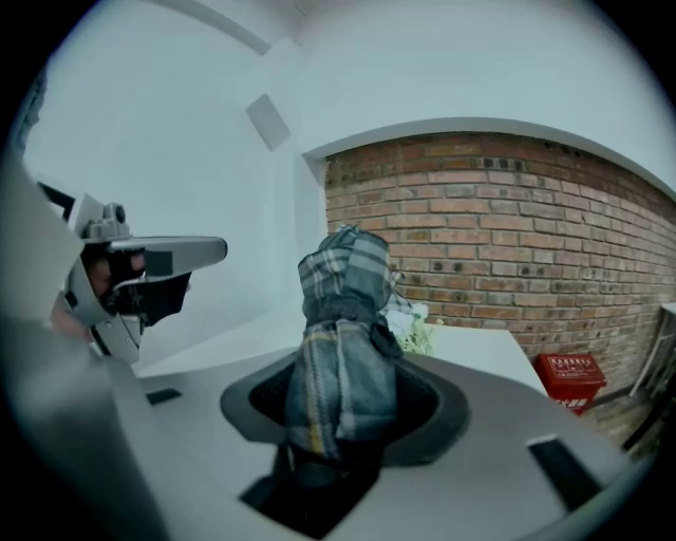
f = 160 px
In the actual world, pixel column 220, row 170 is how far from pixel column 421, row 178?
about 0.780 m
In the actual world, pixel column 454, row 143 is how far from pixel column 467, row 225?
about 0.342 m
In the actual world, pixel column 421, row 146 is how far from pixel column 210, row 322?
about 1.056 m
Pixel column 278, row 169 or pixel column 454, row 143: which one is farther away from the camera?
pixel column 278, row 169
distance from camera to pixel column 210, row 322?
about 0.450 m
